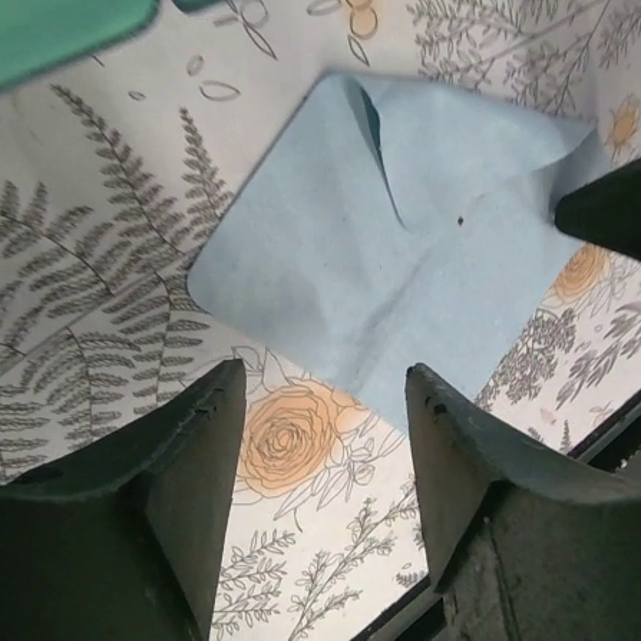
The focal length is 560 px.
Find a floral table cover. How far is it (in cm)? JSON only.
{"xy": [39, 221], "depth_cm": 12.6}
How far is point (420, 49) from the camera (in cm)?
16.5
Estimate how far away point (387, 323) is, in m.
0.19
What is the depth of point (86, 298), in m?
0.14
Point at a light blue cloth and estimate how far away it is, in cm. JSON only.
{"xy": [393, 243], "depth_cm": 18.2}
